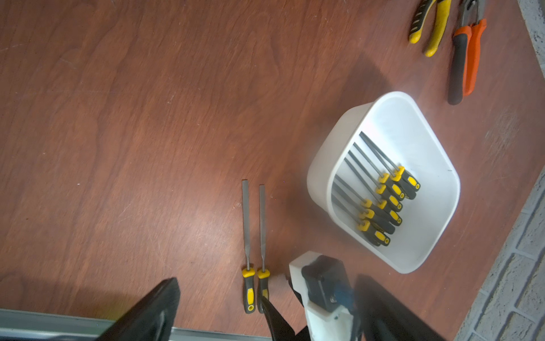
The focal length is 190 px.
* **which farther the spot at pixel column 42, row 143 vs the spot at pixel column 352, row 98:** the spot at pixel column 352, row 98
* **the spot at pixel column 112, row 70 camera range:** 6.9 in
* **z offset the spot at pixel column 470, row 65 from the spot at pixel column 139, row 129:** 5.4 in
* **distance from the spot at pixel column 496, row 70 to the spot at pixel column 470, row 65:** 4.8 in
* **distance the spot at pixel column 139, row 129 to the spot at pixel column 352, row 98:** 10.7 in
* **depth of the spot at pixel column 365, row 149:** 11.7 in
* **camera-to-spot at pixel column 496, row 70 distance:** 15.1 in
